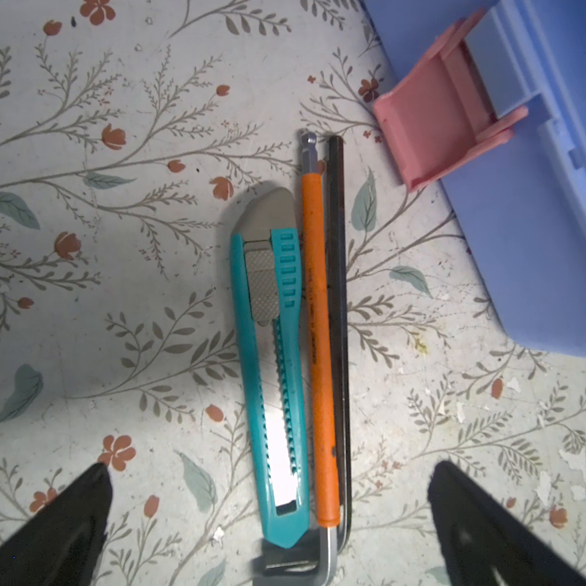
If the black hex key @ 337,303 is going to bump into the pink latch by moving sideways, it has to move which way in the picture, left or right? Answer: right
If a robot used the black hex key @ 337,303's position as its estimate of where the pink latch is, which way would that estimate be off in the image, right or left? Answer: left
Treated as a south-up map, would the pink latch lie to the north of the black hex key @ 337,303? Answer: no
